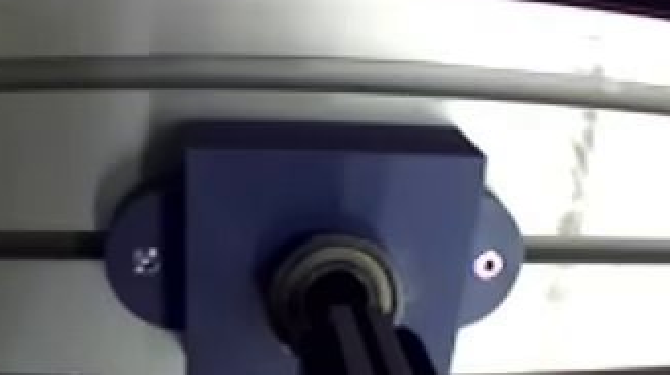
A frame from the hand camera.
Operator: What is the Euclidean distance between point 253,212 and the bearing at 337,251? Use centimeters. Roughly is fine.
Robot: My estimate is 2 centimeters.
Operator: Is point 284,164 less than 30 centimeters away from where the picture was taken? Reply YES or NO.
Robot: YES
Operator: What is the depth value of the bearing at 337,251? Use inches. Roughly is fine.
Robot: About 8 inches from the camera.
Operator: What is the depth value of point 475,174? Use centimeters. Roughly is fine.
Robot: About 19 centimeters.
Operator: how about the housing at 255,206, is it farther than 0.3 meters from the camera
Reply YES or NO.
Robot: NO
